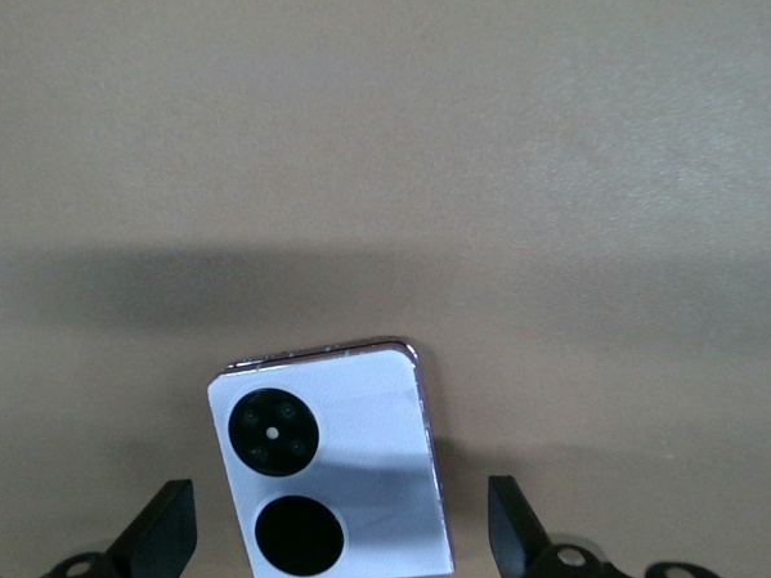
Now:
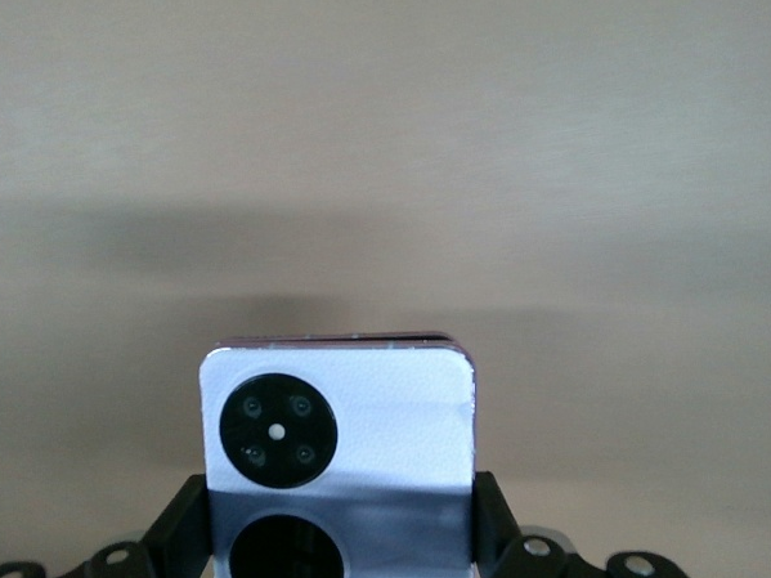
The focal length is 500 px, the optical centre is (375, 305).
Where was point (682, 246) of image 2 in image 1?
out of view
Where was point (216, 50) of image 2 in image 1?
out of view
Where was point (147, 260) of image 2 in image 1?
[536, 113]
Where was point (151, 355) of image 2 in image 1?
[525, 262]
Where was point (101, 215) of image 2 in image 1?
[471, 47]
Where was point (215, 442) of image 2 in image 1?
moved
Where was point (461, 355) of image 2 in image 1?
moved
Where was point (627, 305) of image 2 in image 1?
out of view
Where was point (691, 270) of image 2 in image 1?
out of view
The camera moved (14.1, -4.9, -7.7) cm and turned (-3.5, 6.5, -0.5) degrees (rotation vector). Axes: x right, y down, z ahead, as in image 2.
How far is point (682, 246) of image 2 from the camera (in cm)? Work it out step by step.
Match in image 1: out of view, so can't triangulate
Estimated depth ≈ 23.0 cm
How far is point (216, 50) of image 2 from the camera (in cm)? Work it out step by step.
Match in image 1: out of view, so can't triangulate
Estimated depth ≈ 21.5 cm
